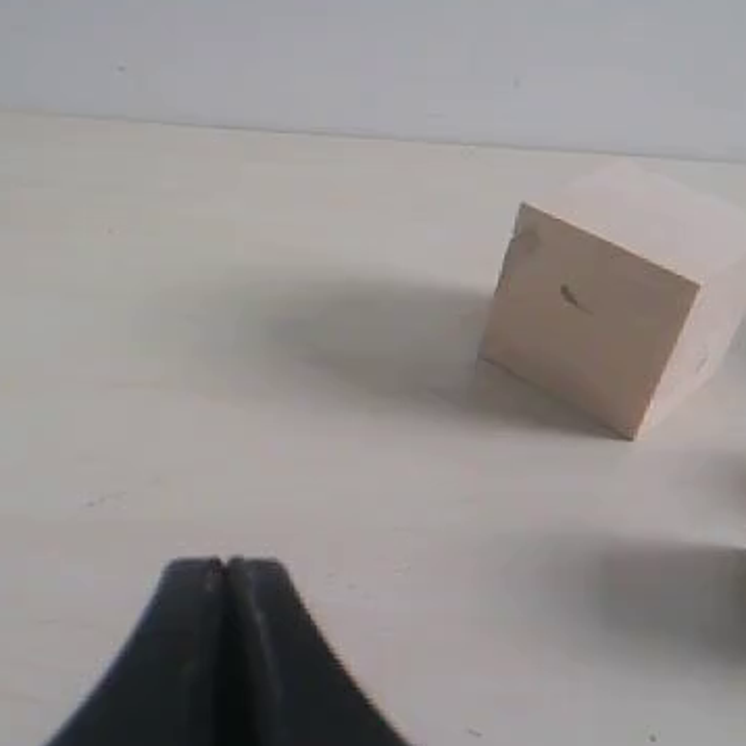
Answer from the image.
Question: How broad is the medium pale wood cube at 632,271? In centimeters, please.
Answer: 10.7 centimeters

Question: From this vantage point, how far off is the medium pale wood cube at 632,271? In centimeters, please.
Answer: 40.7 centimeters

